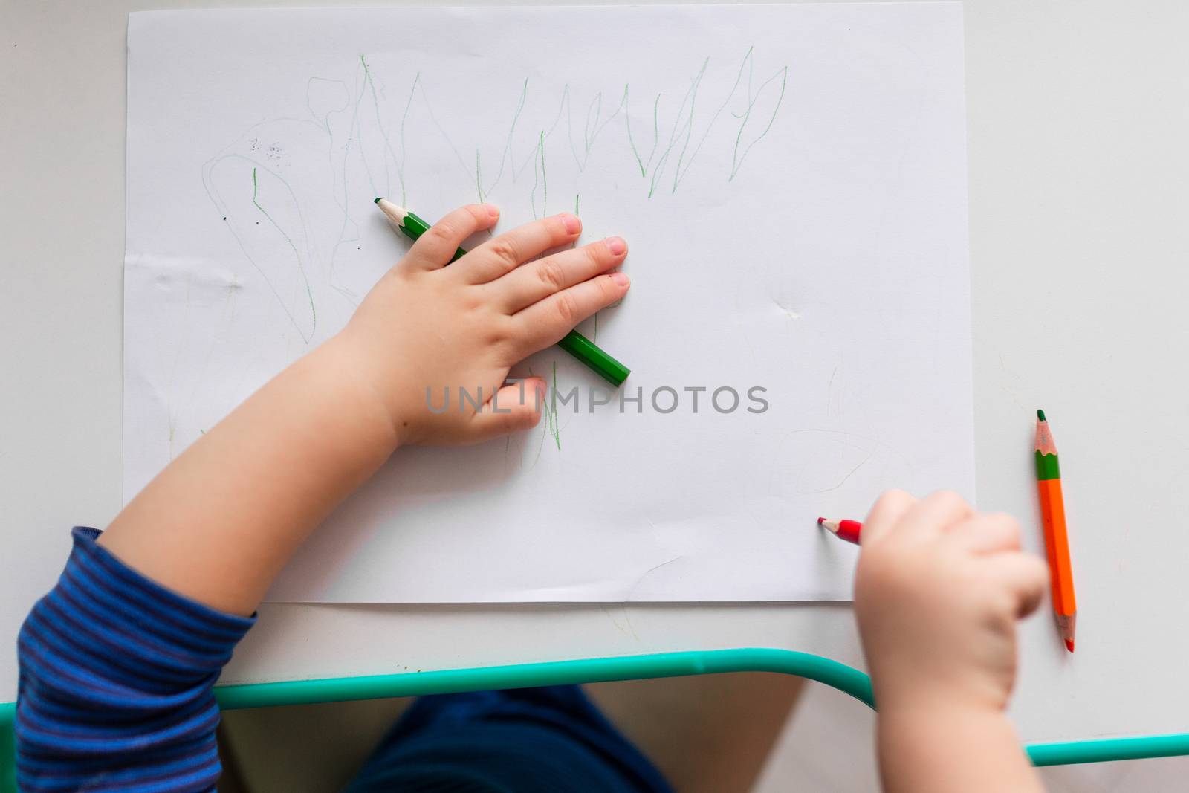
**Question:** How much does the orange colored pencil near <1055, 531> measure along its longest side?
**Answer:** 3 inches end to end.

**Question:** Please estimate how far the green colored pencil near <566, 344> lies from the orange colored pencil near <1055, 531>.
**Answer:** 7 inches or so.

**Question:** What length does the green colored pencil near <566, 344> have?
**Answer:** It comes to about 4 inches.

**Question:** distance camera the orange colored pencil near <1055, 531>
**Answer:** It's 13 inches away.

